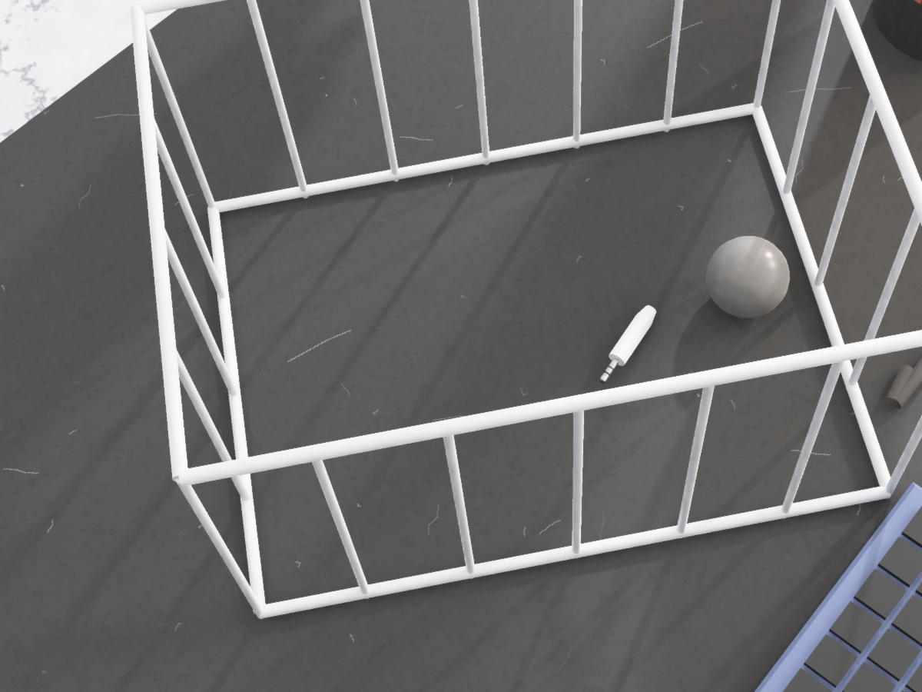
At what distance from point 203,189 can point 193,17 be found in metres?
0.139

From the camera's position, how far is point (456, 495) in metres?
0.580

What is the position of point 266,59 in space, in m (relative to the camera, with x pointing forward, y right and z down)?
(0.671, -0.089, -0.131)

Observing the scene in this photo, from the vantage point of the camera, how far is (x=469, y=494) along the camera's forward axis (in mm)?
687

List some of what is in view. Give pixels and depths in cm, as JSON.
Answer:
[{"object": "ball", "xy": [747, 277], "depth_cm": 69.0}]

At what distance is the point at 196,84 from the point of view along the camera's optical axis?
0.812 metres

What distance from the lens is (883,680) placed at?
61.7 cm

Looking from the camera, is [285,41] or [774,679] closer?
[774,679]

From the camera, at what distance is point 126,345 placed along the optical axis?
28.98 inches

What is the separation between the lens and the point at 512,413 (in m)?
0.526

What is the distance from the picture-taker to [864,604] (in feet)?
2.081

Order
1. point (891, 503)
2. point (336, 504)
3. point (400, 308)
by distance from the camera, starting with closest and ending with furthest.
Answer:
point (336, 504) < point (891, 503) < point (400, 308)

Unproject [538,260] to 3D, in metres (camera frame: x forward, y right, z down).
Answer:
(0.745, 0.040, -0.044)

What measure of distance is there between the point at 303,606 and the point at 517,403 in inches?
5.57

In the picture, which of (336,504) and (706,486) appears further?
(706,486)

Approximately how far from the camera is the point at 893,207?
0.746 metres

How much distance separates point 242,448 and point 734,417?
0.771 feet

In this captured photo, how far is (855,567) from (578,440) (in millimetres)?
169
